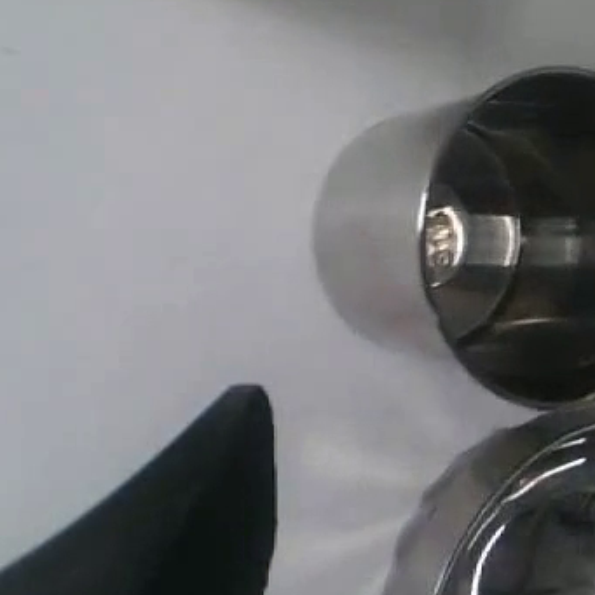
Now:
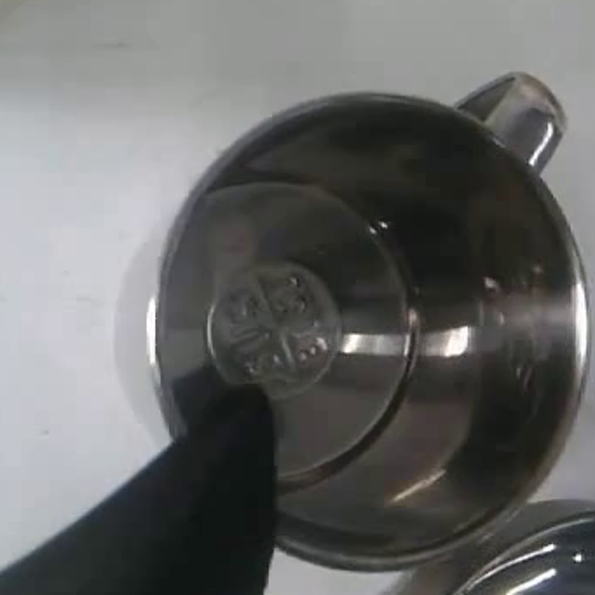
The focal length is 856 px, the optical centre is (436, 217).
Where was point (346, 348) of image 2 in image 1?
[470, 259]
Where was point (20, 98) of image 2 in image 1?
[276, 7]
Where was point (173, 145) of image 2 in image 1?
[373, 70]
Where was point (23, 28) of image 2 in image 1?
out of view
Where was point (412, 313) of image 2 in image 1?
[526, 243]
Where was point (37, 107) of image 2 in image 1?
[286, 17]
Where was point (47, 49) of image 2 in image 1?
out of view
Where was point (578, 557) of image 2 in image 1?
out of view
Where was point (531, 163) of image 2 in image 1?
out of view
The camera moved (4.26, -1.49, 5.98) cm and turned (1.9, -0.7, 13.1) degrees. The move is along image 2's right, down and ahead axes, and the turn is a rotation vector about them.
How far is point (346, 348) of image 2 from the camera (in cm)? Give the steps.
Same point in image 1: (470, 259)
Lens distortion: small
With the camera's turn undone = (470, 259) rotated by (-1.9, 0.7, -13.1) degrees = (492, 277)
Shift in x = 492 - 346 = 146 px
Pixels from centre = 492 - 436 = 56 px
Depth = (focal length * move right - pixels from centre * move ahead) / shift = (856 * 4.26 - 56 * 5.98) / 146 = (3646.56 - 334.88) / 146 = 3311.68 / 146 = 22.7 cm
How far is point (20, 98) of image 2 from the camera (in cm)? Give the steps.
Same point in image 1: (276, 7)
Lens distortion: small
With the camera's turn undone = (276, 7) rotated by (-1.9, 0.7, -13.1) degrees = (248, 77)
Shift in x = 248 - 20 = 228 px
Pixels from centre = 248 - 436 = -188 px
Depth = (focal length * move right - pixels from centre * move ahead) / shift = (856 * 4.26 - (-188) * 5.98) / 228 = (3646.56 - (-1124.24)) / 228 = 4770.8 / 228 = 20.9 cm
